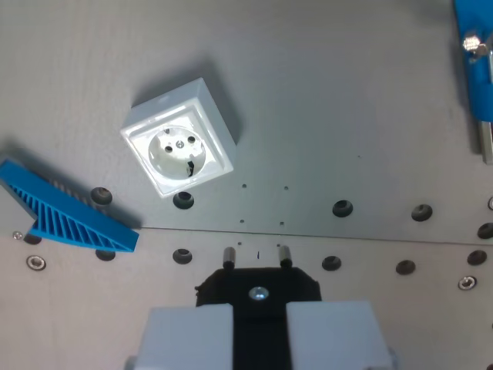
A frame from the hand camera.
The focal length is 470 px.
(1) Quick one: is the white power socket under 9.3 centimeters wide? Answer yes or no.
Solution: Yes.
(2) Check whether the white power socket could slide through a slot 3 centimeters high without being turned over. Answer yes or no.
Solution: No.
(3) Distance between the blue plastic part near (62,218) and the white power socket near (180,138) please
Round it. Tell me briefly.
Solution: ~12 centimeters
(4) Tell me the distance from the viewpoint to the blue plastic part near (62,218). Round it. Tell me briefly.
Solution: Maybe 38 centimeters.
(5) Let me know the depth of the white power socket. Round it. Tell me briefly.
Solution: About 34 centimeters.
